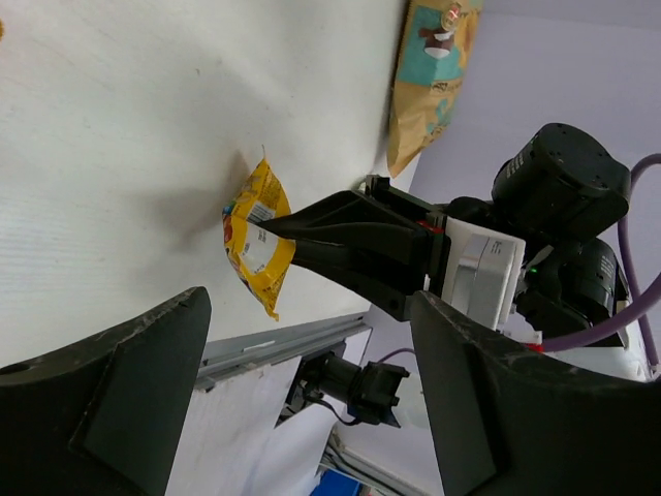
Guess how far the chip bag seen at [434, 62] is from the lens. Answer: From the lens, the chip bag seen at [434, 62] is about 51.3cm away.
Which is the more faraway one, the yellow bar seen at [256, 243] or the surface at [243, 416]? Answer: Of the yellow bar seen at [256, 243] and the surface at [243, 416], the more remote from the camera is the surface at [243, 416].
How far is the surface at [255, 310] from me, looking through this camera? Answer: From where the picture was taken, the surface at [255, 310] is about 40.8cm away.
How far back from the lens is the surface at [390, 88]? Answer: The surface at [390, 88] lies at roughly 55.9cm from the camera.
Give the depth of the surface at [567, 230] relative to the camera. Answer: The distance from the camera to the surface at [567, 230] is 26.3cm.
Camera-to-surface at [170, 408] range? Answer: Relative to the camera, the surface at [170, 408] sits at a depth of 11.4cm.
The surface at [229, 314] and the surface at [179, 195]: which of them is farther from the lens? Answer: Of the surface at [229, 314] and the surface at [179, 195], the more distant from the viewpoint is the surface at [229, 314].
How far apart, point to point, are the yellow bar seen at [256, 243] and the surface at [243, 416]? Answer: Measured in 3D, the distance from the yellow bar seen at [256, 243] to the surface at [243, 416] is 28.0cm.
